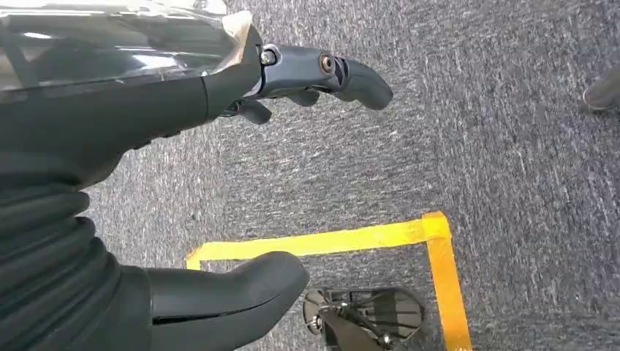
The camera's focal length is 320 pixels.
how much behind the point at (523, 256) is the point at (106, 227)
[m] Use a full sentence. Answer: The extra depth of the point at (106, 227) over the point at (523, 256) is 0.330 m.
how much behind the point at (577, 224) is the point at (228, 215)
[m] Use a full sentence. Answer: The extra depth of the point at (228, 215) over the point at (577, 224) is 0.223 m.
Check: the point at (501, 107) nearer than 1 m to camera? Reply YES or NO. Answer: YES.
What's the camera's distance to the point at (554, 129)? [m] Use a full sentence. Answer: The picture puts the point at (554, 129) at a depth of 0.520 m.
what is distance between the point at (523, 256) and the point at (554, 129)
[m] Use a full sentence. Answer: The point at (523, 256) and the point at (554, 129) are 0.215 m apart.
